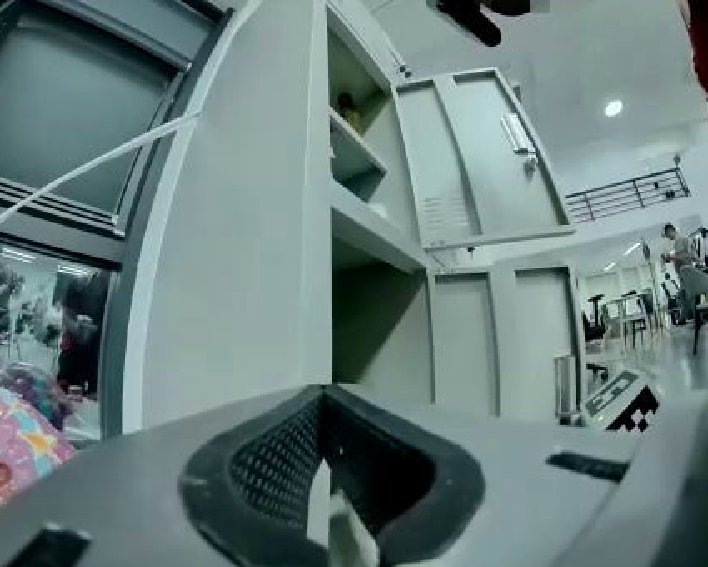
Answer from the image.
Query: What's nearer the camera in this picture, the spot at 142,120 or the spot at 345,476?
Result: spot at 345,476
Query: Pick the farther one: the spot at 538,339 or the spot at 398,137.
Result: spot at 398,137
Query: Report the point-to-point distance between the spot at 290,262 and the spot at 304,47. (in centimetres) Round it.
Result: 29
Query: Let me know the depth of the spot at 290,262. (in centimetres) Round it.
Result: 17
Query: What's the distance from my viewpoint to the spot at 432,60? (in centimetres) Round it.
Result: 159
